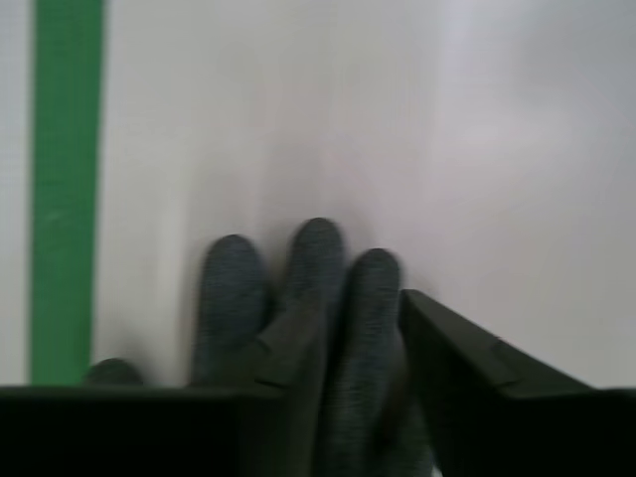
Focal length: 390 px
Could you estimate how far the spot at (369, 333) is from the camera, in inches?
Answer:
5.3 in
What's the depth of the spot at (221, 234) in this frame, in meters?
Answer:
0.152 m
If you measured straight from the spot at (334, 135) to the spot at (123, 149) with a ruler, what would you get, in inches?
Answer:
3.1 in
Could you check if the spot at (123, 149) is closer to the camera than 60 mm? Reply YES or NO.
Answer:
NO
